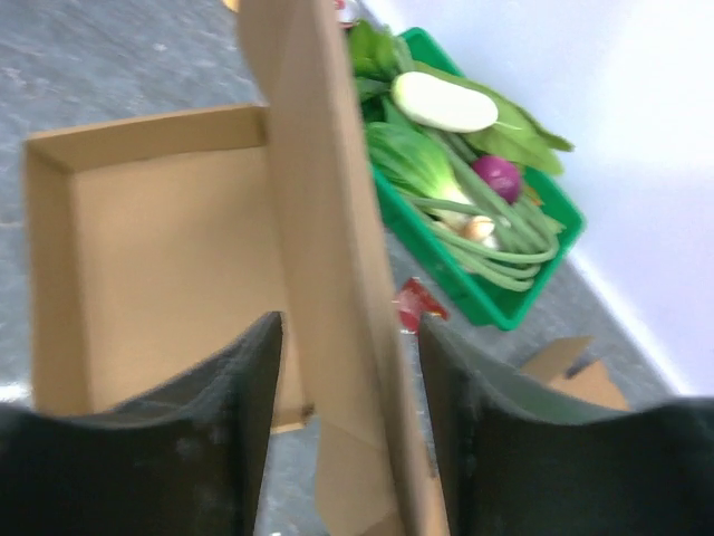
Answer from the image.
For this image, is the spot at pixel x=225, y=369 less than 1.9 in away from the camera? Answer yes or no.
No
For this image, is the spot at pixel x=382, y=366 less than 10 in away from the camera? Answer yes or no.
Yes
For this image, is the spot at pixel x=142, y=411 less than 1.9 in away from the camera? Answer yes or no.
No
